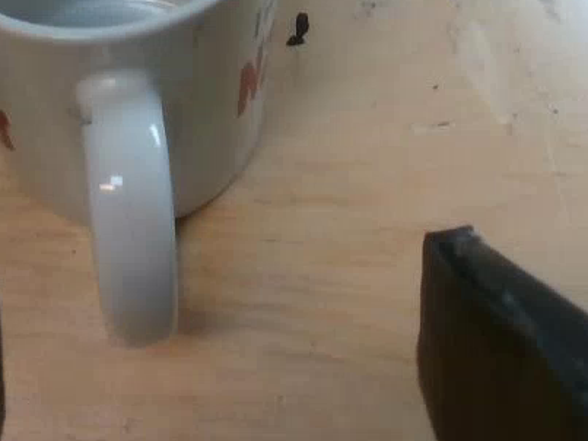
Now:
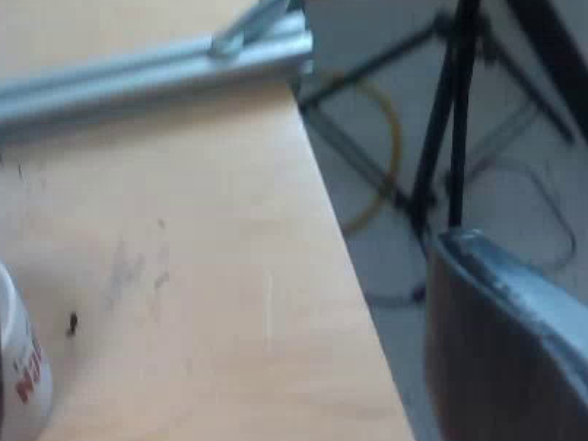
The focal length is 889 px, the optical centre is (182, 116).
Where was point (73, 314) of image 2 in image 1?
[303, 16]
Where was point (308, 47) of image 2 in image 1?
out of view
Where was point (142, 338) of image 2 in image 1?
[423, 71]
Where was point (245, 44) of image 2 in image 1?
out of view
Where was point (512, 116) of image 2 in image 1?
out of view
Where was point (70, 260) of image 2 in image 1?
out of view
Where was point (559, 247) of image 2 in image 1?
out of view
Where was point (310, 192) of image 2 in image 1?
out of view
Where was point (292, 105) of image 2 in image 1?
out of view
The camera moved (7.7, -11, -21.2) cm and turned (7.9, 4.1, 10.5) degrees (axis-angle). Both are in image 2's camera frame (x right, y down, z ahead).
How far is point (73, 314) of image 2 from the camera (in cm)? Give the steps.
In image 1: (303, 16)
Lens distortion: small
Corrected for the turn = (303, 16) rotated by (-7.9, -4.1, -10.5) degrees = (230, 124)
Shift in y = 124 - 314 = -190 px
Pixels from centre = 124 - 116 = 8 px
Depth = (focal length · move down - pixels from centre · move ahead) / shift = (889 · (-11) - 8 · (-21.2)) / (-190) = (-9779 - (-169.6)) / (-190) = -9609.4 / (-190) = 50.6 cm
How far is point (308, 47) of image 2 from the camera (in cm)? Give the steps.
In image 1: out of view, so can't triangulate
Depth by eye ≈ 57.6 cm
